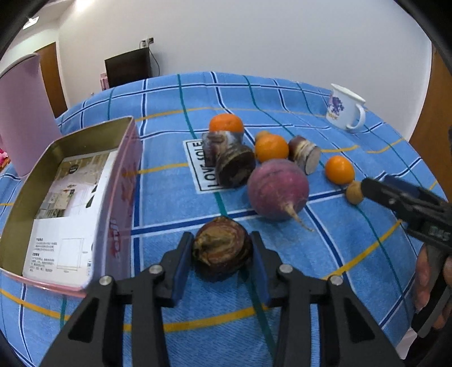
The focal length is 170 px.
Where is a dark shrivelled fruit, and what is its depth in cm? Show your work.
Pixel: (222, 245)
Endpoints: (195, 266), (245, 229)
Span in pixels = √((245 - 195)² + (266 - 229)²) = 62 px
True span ≈ 4.0 cm
Distance = focal length · true span / span in pixels = 170 · 4.0 / 62 = 11.0 cm
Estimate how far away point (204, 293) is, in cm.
10.2
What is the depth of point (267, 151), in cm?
18.4
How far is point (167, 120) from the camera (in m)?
0.270
